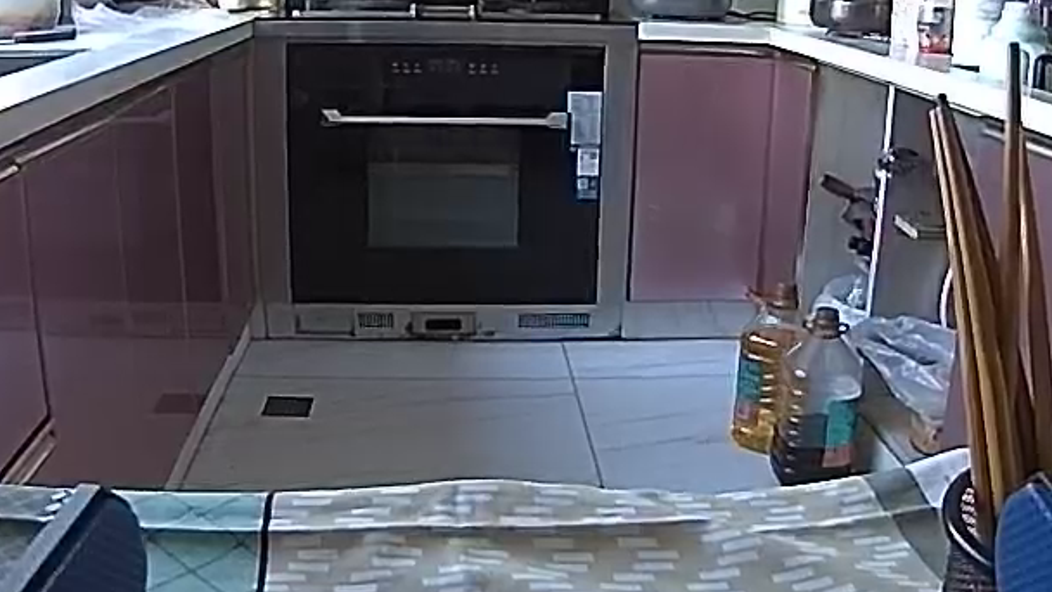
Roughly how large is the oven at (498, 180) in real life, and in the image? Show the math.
True size ≈ 90.0 cm
Opposite edges: (261, 176), (630, 183)
Apparent size = √((630 − 261)² + (183 − 176)²) = 369 px
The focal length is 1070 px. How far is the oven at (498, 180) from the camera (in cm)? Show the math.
Depth = focal length × true size ÷ apparent size = 1070 × 90.0 ÷ 369 = 261.0 cm
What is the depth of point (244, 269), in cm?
248.7
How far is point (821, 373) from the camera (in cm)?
198.7
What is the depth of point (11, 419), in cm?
104.7
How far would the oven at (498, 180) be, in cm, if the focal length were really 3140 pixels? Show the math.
Depth = focal length × true size ÷ apparent size = 3140 × 90.0 ÷ 369 = 765.9 cm
